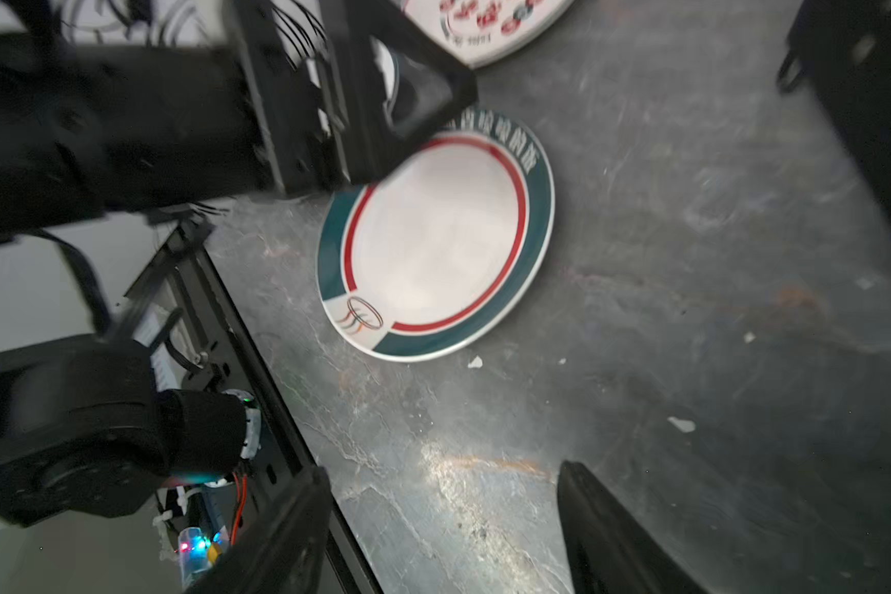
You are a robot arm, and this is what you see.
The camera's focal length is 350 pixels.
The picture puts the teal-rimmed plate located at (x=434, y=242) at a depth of 27 cm.
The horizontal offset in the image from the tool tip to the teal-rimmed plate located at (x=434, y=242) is 1 cm left.
